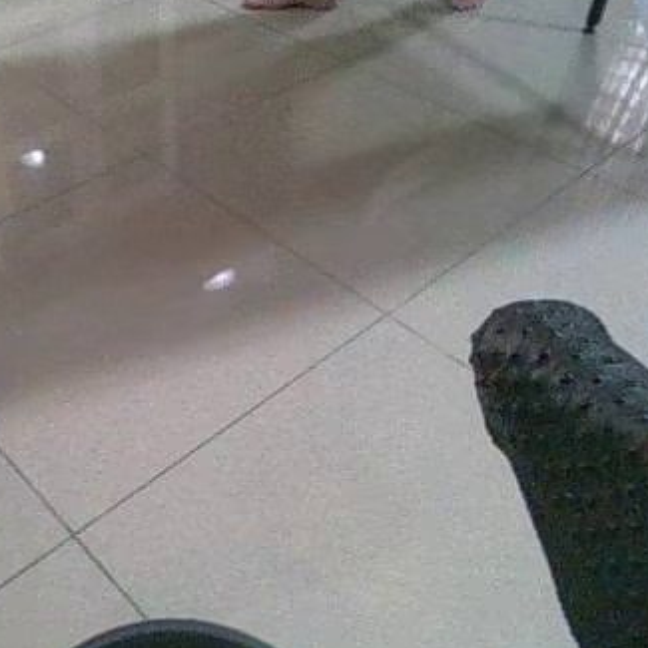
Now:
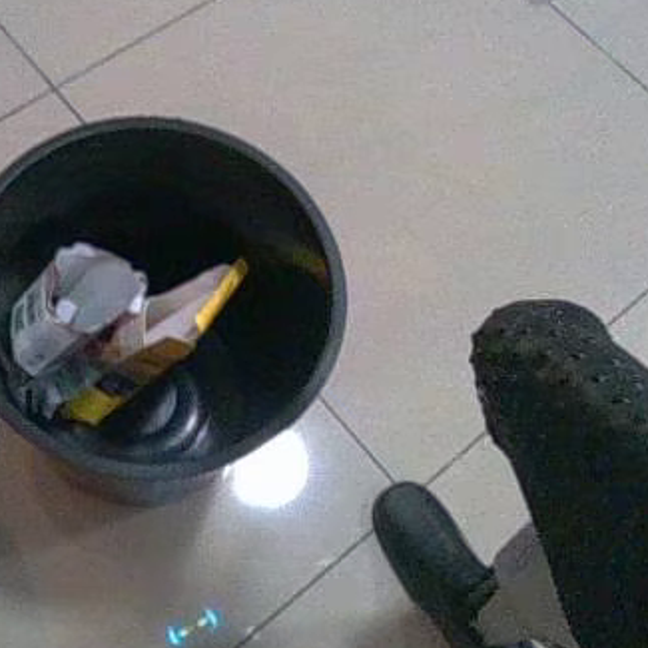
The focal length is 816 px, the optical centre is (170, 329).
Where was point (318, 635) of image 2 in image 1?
out of view
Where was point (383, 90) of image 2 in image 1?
[392, 512]
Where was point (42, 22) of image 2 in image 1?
[63, 470]
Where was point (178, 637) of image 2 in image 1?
out of view
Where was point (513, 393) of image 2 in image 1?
on the gripper
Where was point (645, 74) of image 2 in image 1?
hidden
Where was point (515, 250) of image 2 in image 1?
out of view
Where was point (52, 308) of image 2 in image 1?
out of view
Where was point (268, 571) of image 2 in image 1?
out of view
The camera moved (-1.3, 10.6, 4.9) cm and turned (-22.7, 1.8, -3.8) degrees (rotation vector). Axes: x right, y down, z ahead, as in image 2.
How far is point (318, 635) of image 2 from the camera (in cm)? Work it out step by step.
Match in image 1: out of view, so can't triangulate
Depth ≈ 65.7 cm
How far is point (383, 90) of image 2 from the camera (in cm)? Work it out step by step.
Match in image 1: (392, 512)
Lens distortion: small
Corrected for the turn = (392, 512) rotated by (22.7, -1.8, 3.8) degrees = (360, 198)
Shift in y = 198 - 90 = 108 px
Pixels from centre = 198 - 329 = -131 px
Depth = (focal length * move down - pixels from centre * move ahead) / shift = (816 * 10.6 - (-131) * 4.9) / 108 = (8649.6 - (-641.9)) / 108 = 9291.5 / 108 = 86.0 cm
